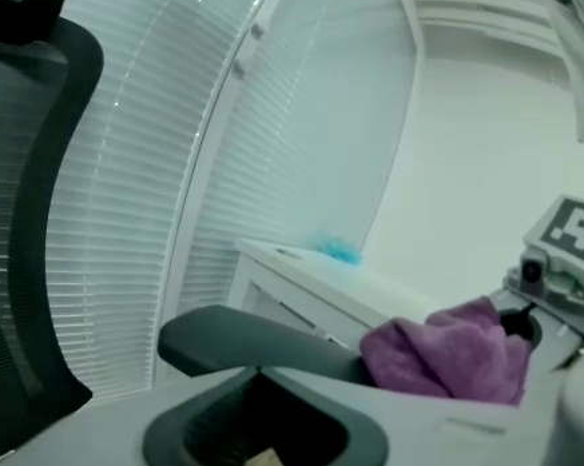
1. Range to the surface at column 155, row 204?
12.4 in.
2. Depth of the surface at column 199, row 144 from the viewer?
13.5 in.
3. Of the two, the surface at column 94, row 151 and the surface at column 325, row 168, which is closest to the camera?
The surface at column 94, row 151.
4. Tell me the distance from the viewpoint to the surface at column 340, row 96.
25.6 in.
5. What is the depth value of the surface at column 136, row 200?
11.2 in.
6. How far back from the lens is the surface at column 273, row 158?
20.0 in.
